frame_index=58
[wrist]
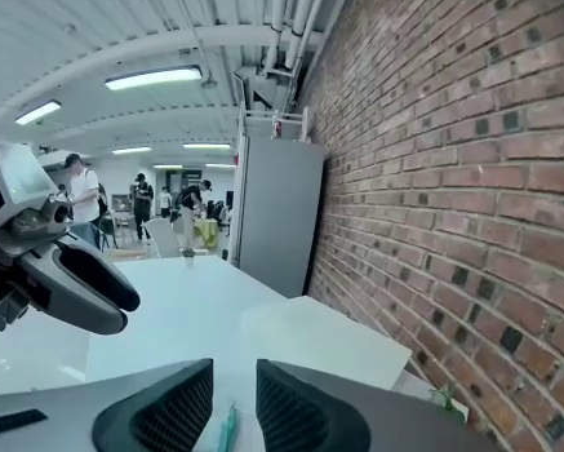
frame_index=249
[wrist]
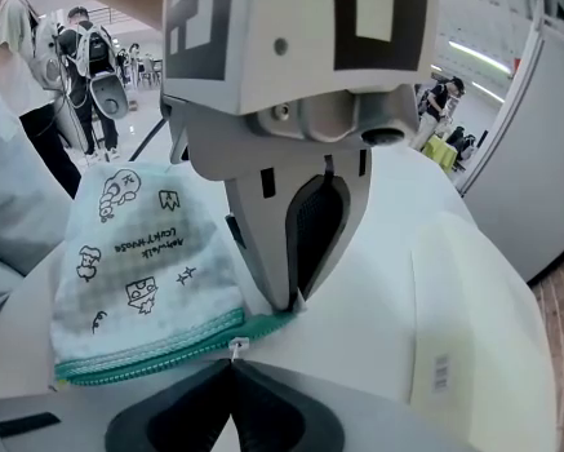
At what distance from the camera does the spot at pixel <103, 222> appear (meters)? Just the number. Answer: 0.103
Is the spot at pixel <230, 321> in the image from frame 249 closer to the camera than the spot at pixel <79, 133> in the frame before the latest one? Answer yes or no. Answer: yes
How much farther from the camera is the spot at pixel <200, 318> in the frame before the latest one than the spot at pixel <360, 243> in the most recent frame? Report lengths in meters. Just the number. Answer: 0.223
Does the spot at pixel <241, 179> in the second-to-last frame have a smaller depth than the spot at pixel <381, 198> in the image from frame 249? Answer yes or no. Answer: no
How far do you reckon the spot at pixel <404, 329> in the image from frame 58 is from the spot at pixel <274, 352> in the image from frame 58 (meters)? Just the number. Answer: 0.464
